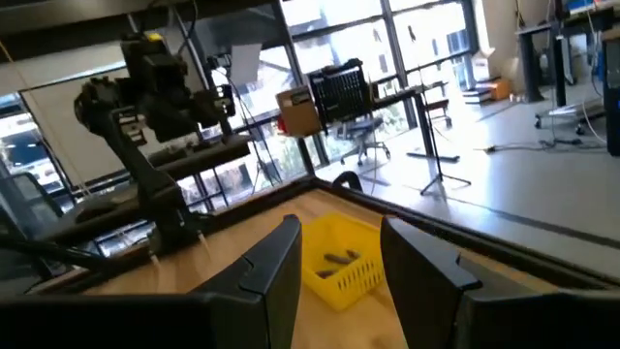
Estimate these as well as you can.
Estimate the camera's range to the point at (420, 329). Measure in m.
0.08 metres

Looking at this photo, what's the depth of the point at (405, 202) (m)?
2.59 metres

Range to the point at (556, 81) (m)?
3.30 metres

Work out how far the point at (510, 31) is from the camera's viewpoint. Measure in m.
4.91 metres

What is the depth separation between the point at (467, 160) and the point at (422, 62), the farther of the two (m)?
1.70 metres

What is the direct line distance between the point at (510, 31) and the point at (420, 329) (m)?
6.15 metres

What is the Euclidean distance between the point at (422, 62) and the point at (467, 160) (m)?
2.31 metres

Could you work out the distance between the point at (482, 113) and the point at (556, 81) (m)?
1.16 metres

